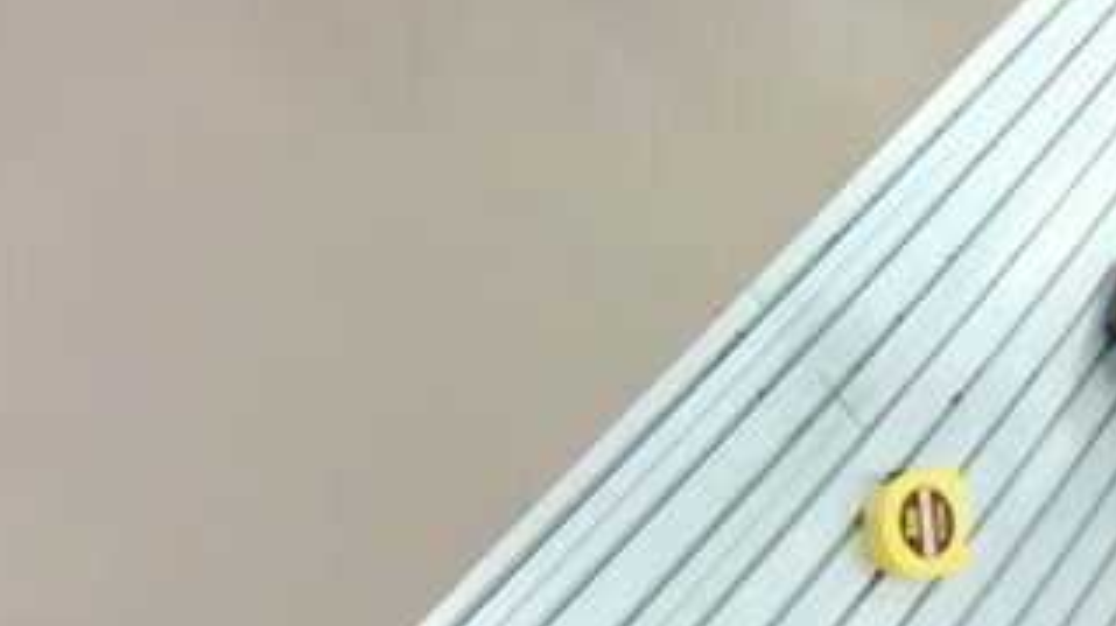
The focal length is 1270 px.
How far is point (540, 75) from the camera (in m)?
0.491
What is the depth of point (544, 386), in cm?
47.2
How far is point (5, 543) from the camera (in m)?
0.393
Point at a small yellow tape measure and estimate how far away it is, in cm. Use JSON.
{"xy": [914, 515], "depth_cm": 67.1}
